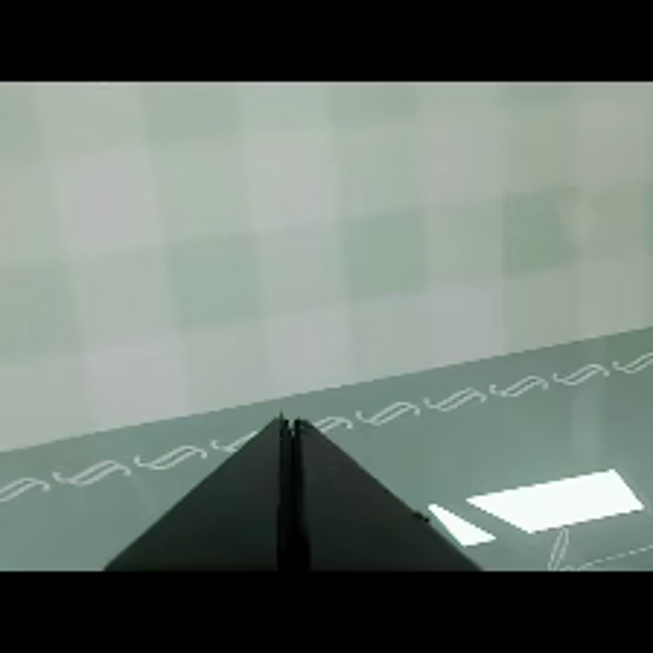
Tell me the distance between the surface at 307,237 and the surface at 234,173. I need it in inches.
1.6 inches

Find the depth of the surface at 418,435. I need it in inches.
13.5 inches

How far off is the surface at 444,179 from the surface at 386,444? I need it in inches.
5.0 inches

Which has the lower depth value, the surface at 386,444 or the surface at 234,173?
the surface at 234,173

